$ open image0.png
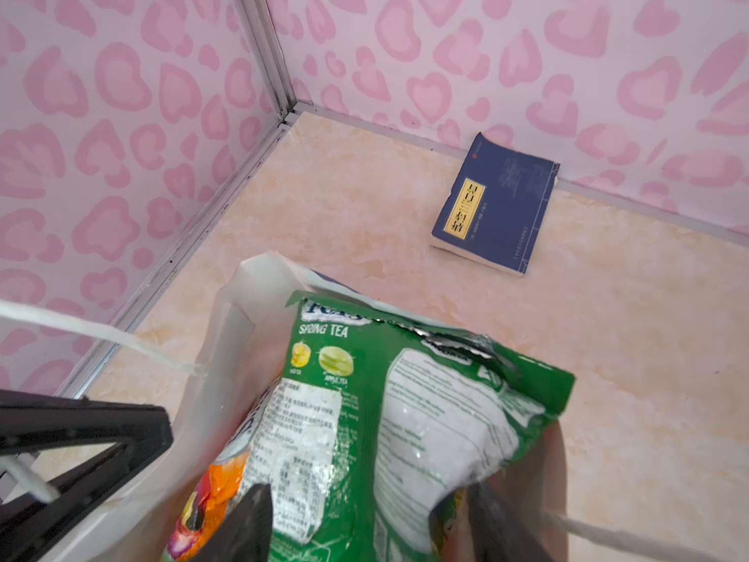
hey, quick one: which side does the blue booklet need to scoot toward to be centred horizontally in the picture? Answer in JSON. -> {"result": "left"}
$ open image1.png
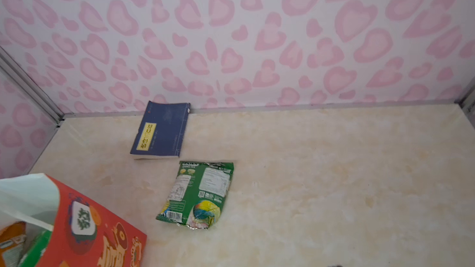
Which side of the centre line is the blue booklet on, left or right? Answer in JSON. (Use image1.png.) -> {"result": "left"}
